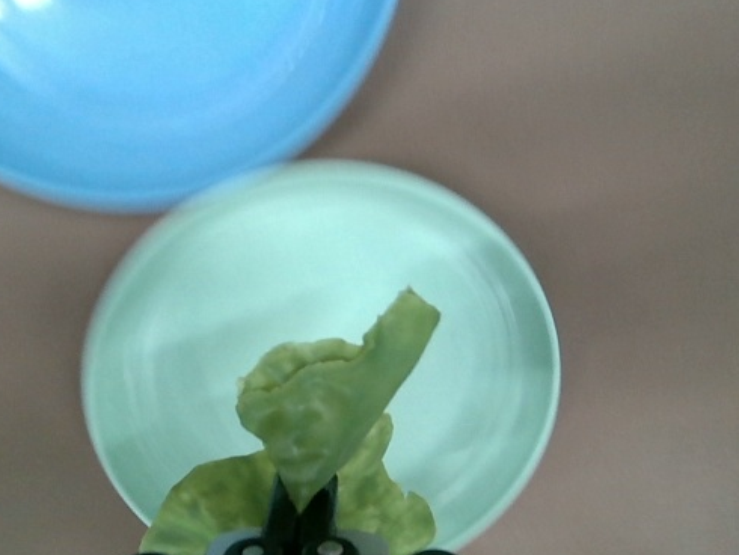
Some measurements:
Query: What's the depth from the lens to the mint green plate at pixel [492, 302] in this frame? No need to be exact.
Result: 24 cm
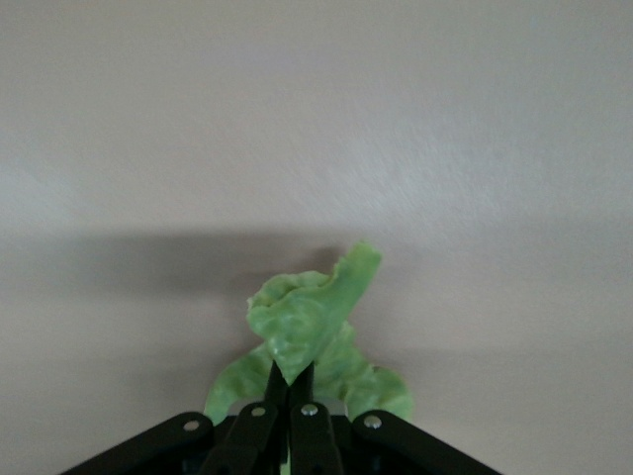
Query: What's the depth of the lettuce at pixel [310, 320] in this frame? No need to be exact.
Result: 14 cm
